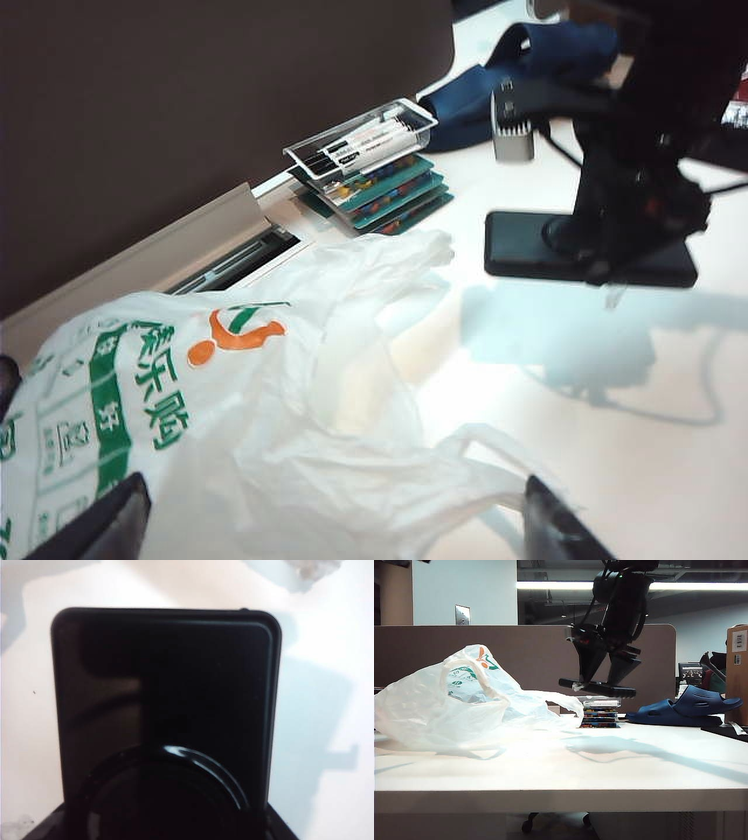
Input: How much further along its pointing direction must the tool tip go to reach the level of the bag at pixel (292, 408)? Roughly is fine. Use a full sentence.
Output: Depth-wise, along the approach, the bag at pixel (292, 408) lies in front of the fingers by 12 centimeters.
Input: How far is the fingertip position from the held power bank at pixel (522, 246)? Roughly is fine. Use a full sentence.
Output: The gap from the gripper tips to the held power bank at pixel (522, 246) is around 31 centimeters.
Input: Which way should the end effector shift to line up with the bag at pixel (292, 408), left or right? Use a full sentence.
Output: With respect to the fingers, the bag at pixel (292, 408) is located on the left.
